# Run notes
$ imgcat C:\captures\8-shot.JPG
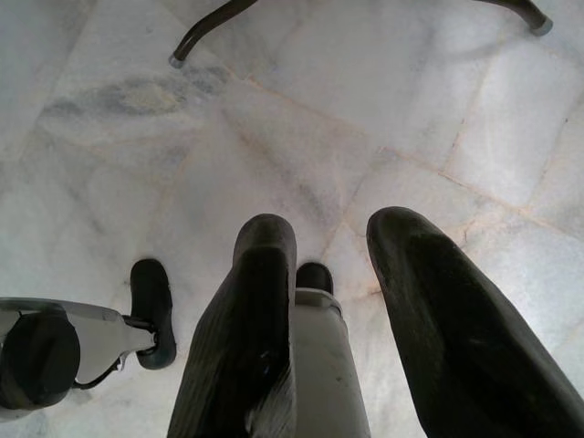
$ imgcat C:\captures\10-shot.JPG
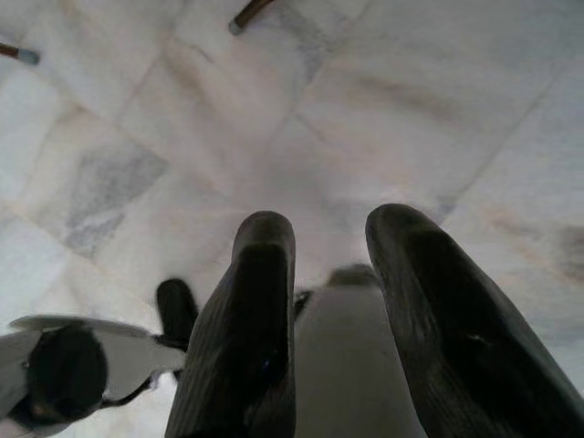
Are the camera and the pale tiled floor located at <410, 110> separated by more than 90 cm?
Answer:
No
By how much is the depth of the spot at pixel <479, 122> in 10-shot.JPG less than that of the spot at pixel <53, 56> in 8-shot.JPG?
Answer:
11.7 cm
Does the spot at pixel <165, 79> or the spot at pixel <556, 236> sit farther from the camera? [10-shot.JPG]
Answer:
The spot at pixel <165, 79>
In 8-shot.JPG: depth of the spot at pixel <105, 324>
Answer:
Approximately 43.1 cm
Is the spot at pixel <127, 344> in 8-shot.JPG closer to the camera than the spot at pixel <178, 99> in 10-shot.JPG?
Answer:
Yes
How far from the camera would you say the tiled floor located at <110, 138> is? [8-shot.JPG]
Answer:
Approximately 69.1 cm
